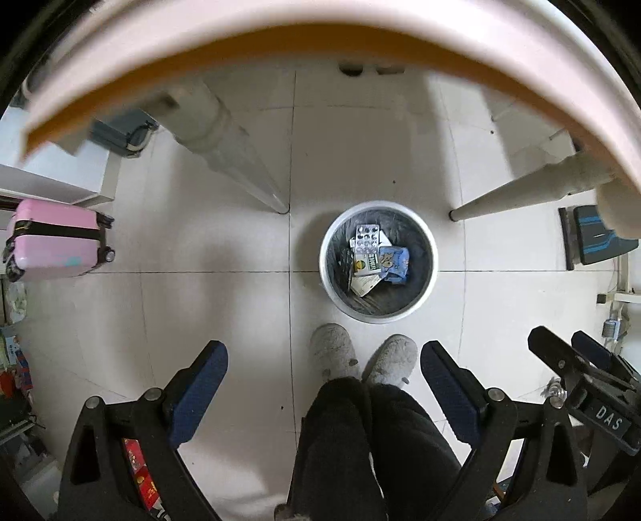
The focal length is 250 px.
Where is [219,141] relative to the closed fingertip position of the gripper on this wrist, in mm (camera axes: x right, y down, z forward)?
(-121, -193, 115)

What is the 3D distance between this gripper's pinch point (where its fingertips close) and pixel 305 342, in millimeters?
696

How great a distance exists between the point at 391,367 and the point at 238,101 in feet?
3.80

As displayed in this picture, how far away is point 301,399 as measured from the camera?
80.3 centimetres

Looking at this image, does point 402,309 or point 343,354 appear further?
point 343,354

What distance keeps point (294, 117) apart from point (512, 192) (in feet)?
2.52

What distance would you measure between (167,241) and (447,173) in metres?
1.08

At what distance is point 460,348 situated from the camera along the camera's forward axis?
0.78 meters

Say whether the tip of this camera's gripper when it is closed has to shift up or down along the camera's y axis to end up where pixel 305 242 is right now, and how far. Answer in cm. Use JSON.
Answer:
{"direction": "up", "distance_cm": 13.7}

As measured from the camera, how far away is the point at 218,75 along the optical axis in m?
0.80

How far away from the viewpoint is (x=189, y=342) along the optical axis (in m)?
0.81

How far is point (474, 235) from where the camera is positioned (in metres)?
0.77

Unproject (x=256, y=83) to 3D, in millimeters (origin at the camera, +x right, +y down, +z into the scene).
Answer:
(-278, -816, 797)

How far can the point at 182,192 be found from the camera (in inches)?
31.80

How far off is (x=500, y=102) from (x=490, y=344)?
1.15 meters

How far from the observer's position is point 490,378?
778 mm

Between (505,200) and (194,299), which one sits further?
(194,299)

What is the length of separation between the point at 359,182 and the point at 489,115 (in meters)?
0.77

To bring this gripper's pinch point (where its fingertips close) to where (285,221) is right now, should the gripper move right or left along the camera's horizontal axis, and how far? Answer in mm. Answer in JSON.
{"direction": "left", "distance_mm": 116}

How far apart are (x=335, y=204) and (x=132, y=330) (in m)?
0.97

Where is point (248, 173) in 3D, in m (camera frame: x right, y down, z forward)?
(-0.123, -0.170, 0.382)

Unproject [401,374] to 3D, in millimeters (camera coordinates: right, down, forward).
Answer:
(256, 319, 715)

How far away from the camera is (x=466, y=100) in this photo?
759mm

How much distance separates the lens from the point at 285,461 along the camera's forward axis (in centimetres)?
81.5

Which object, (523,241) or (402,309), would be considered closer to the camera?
(402,309)
